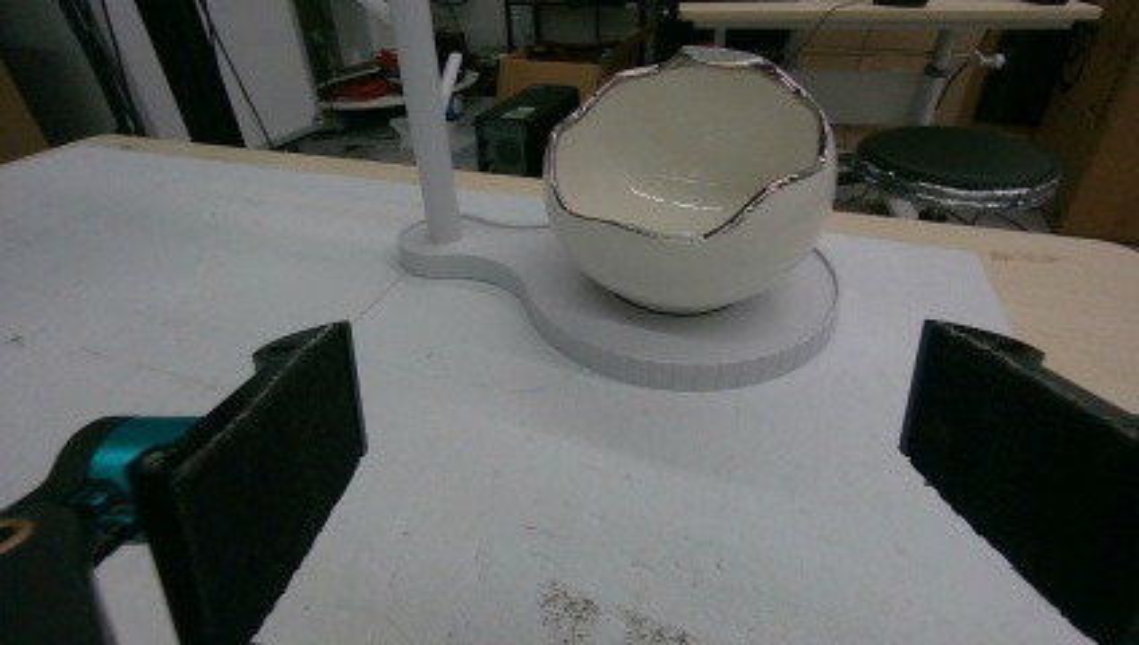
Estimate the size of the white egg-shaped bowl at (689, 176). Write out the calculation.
Actual span ~ 12.6 cm
Edge pixels: (589, 273), (798, 88)
Span in pixels = sqrt((798 - 589)**2 + (273 - 88)**2) = 279 px
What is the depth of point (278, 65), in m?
2.371
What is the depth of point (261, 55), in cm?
229.0
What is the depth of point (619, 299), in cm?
29.5
